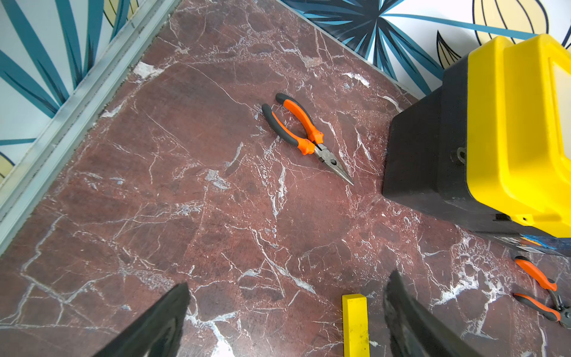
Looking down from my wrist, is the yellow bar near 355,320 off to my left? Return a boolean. False
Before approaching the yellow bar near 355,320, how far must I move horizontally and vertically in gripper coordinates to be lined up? 9.1 cm right / 18.3 cm down
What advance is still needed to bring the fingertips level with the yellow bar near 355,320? Around 9.0 cm
